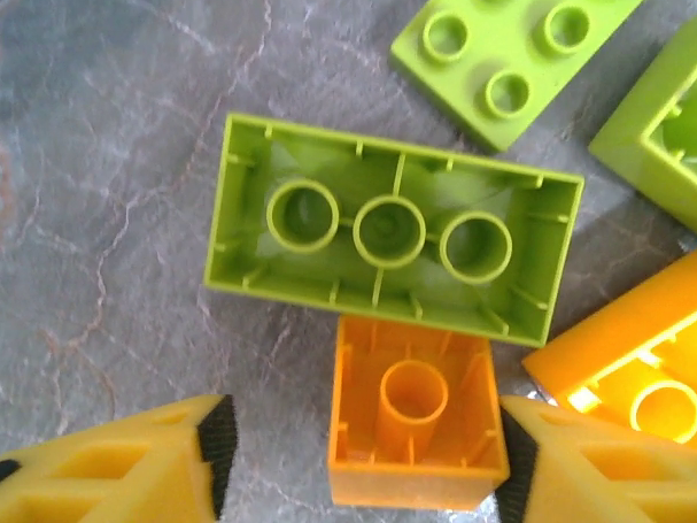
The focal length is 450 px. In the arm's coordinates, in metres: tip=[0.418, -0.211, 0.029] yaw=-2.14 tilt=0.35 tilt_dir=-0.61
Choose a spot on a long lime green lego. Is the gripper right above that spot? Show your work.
Long lime green lego: pixel (388, 225)
Spot straight below the gripper: (360, 415)
Offset right in the picture: about 0.006 m
Offset up in the picture: about 0.038 m
Picture right, in the arm's axes = (cos(yaw), sin(yaw)) = (cos(-2.14), sin(-2.14)) = (-0.539, -0.842)
Picture up, in the arm's axes = (-sin(yaw), cos(yaw)) = (0.842, -0.539)
Move = offset right * picture right + offset up * picture up = 0.006 * (-0.539, -0.842) + 0.038 * (0.842, -0.539) = (0.029, -0.026) m
New position = tip + move = (0.418, -0.211) + (0.029, -0.026) = (0.447, -0.237) m
Length of the move = sqrt(0.029^2 + (-0.026)^2) = 0.039 m
Lined up (within 0.02 m)? 0.039 >= 0.02, so no
